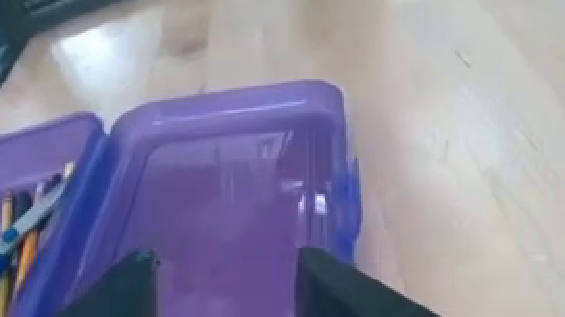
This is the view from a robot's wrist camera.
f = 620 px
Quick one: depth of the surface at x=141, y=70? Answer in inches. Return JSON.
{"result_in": 19}

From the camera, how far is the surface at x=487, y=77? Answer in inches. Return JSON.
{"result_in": 14}

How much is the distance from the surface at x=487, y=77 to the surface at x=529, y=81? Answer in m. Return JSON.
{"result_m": 0.02}

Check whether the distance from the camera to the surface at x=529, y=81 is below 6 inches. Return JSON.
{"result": false}

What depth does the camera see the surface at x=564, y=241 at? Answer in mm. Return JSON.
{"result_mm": 252}

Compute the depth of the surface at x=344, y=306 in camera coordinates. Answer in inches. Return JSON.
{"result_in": 3}

